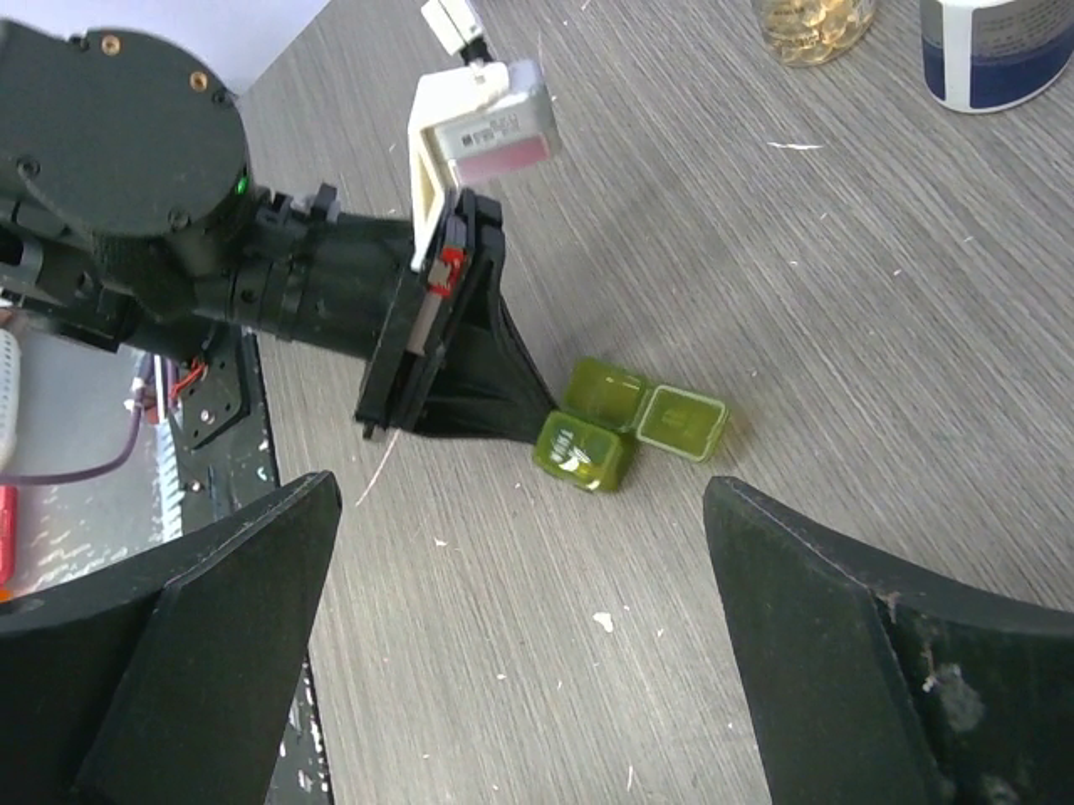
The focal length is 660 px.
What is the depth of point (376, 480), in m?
0.403
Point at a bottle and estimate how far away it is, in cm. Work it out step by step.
Location: (802, 32)
Edge pixels: (762, 33), (863, 33)
Apparent size = 863 - 762 = 101 px
True size ≈ 4.5 cm
Depth = focal length * true size / apparent size = 660 * 4.5 / 101 = 29.4 cm
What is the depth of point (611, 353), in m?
0.337
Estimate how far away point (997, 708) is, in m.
0.056
